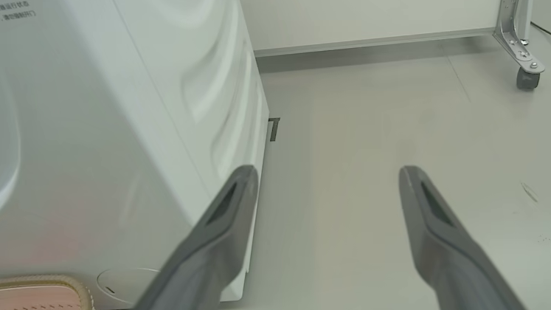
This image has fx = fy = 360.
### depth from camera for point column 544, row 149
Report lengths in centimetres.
Looks like 56.2 centimetres.

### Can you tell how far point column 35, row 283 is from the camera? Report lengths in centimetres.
I'd say 39.6 centimetres.

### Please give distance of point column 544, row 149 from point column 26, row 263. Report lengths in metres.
They're about 0.735 metres apart.

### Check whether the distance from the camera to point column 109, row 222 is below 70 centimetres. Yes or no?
Yes.

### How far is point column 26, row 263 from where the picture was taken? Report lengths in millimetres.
I'd estimate 387 millimetres.

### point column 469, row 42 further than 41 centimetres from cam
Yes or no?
Yes.

